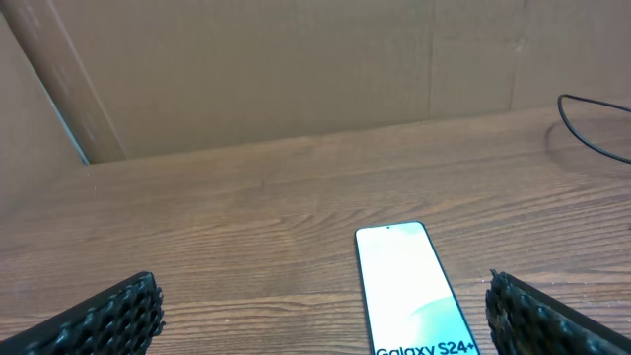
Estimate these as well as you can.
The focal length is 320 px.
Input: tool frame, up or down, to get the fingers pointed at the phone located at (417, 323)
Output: down
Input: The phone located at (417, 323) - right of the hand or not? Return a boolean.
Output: True
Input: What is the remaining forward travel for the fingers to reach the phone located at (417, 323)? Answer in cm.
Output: 10.3
